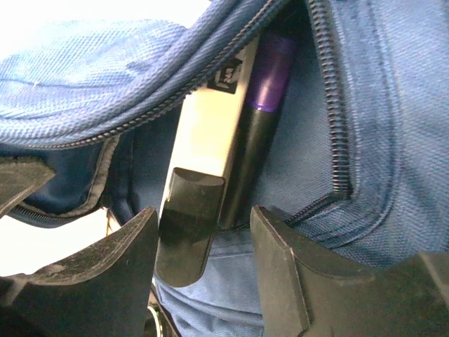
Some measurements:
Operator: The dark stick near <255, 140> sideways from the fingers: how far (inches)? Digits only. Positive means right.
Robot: +1.1
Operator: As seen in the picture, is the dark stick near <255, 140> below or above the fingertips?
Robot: above
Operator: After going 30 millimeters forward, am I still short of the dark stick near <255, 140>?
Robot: no
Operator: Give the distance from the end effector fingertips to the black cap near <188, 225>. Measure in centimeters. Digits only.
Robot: 1.8
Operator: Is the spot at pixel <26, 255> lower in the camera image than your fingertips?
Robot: yes
